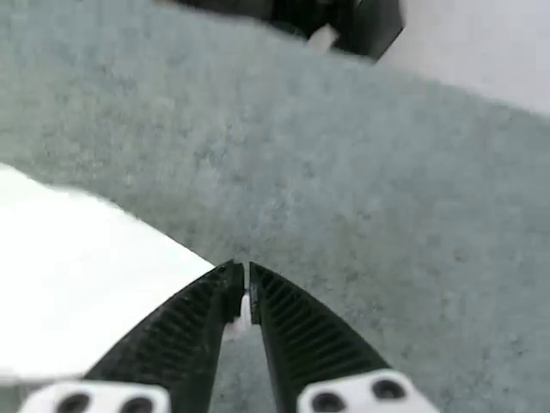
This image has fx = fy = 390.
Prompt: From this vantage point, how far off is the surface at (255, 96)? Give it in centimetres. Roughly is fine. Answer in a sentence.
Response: The camera is separated from the surface at (255, 96) by 31 cm.

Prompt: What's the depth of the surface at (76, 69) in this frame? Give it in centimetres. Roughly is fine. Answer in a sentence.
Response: The estimated depth of the surface at (76, 69) from the camera is 29 cm.

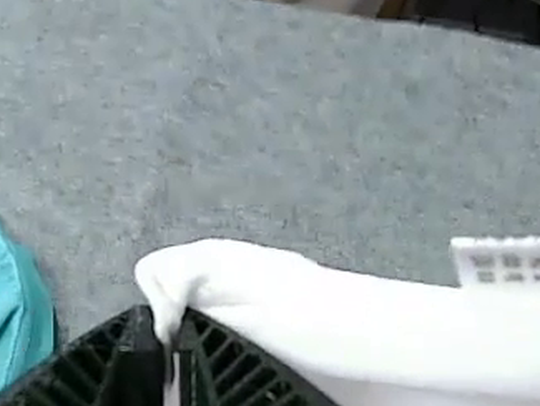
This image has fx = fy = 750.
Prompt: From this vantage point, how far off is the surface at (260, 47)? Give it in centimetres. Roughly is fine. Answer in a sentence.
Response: The camera is separated from the surface at (260, 47) by 55 cm.

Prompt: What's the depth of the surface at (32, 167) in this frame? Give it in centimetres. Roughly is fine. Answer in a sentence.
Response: The estimated depth of the surface at (32, 167) from the camera is 48 cm.

